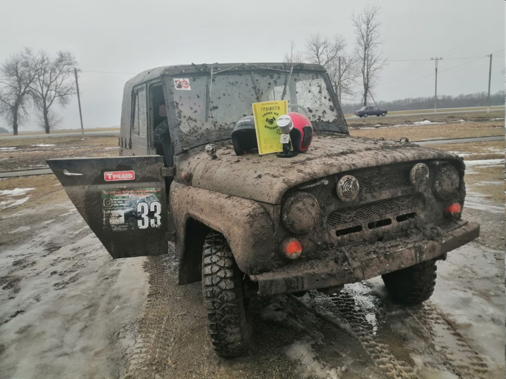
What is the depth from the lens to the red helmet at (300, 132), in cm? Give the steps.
Edges: (299, 113), (302, 152)
Actual span across the line of sight ≈ 29.8 cm
Span in the image = √((302 - 299)² + (152 - 113)²) = 39 px
Focal length ≈ 410 px
Depth = focal length · actual span / span in the image = 410 · 29.8 / 39 = 313.3 cm
